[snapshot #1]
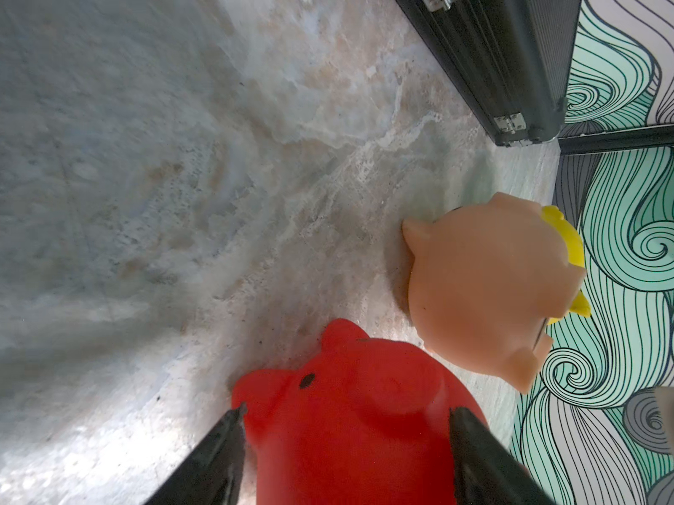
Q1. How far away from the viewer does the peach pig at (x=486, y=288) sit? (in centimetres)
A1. 16.8 centimeters

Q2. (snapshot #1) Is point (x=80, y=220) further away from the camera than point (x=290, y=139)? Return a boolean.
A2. false

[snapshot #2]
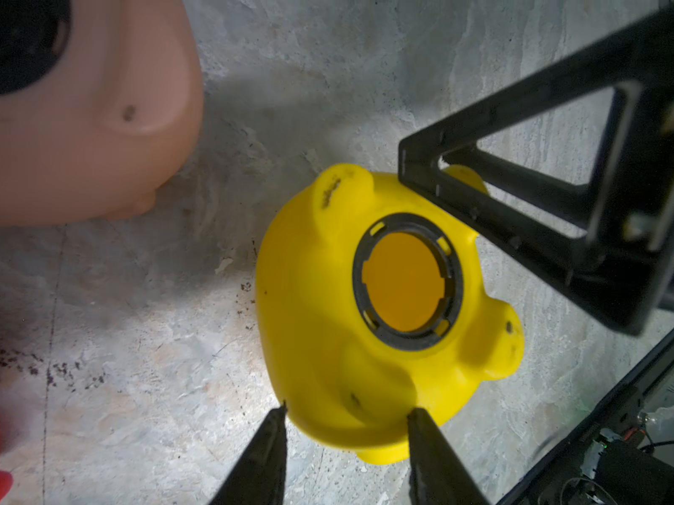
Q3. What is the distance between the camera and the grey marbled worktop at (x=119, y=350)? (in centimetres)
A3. 14.8 centimeters

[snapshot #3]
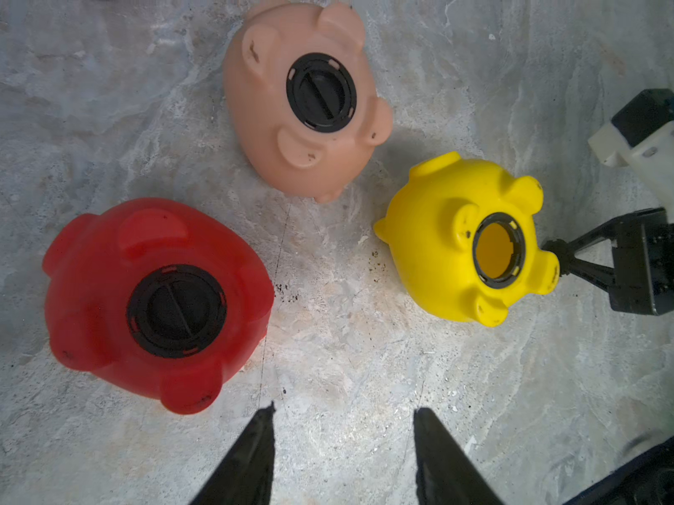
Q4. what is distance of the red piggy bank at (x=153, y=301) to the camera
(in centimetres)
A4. 14.3 centimeters

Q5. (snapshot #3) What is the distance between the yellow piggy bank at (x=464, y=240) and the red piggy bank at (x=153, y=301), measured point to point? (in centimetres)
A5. 17.2 centimeters

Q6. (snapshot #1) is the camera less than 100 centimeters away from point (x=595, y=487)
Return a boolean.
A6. true

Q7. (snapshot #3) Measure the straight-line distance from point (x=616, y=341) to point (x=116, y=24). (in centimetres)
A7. 56.8 centimeters

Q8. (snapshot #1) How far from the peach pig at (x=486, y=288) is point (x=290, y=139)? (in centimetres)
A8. 13.8 centimeters

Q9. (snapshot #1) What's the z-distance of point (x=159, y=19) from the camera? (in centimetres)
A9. 10.5 centimeters

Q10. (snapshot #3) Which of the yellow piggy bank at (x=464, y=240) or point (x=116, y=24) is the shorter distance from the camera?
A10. the yellow piggy bank at (x=464, y=240)

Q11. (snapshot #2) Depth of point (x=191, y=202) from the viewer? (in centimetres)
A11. 15.7 centimeters

